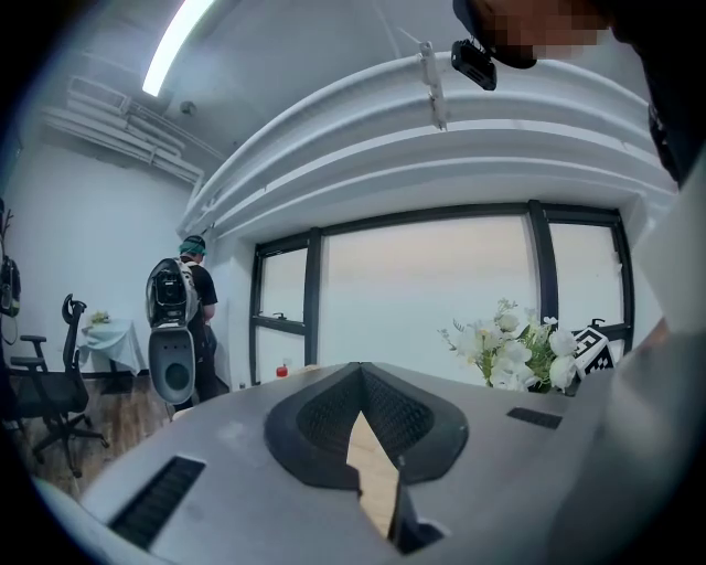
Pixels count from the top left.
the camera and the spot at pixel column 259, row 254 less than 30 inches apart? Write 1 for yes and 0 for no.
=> 0
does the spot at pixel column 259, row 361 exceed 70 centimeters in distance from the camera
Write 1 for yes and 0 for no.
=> 1
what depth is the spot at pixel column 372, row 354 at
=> about 112.5 centimeters
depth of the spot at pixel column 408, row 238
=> about 110.9 centimeters
